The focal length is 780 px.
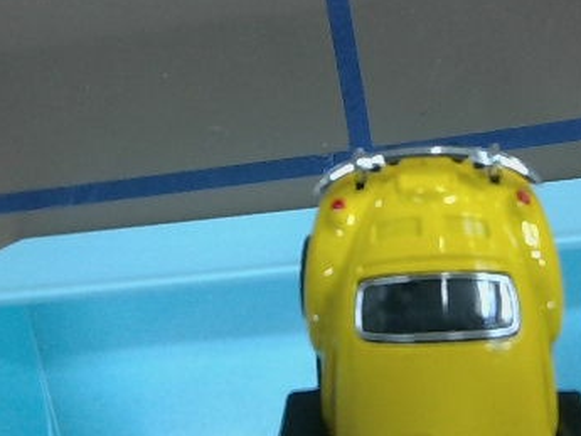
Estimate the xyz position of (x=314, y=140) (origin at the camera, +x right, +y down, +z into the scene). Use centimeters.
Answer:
(1.1, -3.5, 35.1)

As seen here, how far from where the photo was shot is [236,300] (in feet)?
1.243

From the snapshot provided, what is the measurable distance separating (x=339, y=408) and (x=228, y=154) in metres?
0.238

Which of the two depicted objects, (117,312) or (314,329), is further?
(117,312)

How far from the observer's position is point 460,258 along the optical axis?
5.09 inches

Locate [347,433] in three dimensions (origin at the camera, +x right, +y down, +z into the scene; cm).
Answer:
(1.0, 3.6, 13.3)

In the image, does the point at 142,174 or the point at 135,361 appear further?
the point at 135,361

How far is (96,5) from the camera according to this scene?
0.353 m

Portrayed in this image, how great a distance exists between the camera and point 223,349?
1.273ft

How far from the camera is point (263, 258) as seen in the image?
28.4 centimetres

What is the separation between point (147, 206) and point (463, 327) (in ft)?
0.882

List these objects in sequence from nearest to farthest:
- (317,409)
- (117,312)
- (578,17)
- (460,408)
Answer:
(460,408) → (317,409) → (578,17) → (117,312)

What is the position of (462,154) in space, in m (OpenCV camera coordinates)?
(0.033, -0.012, 0.149)

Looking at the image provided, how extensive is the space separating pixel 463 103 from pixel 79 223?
190 millimetres

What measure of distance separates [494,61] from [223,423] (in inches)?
8.65

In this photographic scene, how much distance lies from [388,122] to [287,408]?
0.209 metres

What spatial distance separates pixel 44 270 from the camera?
0.317 meters

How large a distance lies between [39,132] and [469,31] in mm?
204

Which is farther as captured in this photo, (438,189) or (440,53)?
(440,53)

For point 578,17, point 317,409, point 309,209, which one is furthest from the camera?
point 309,209

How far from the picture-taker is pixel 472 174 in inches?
5.66

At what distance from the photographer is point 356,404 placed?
13.1cm

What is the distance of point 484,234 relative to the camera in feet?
0.436
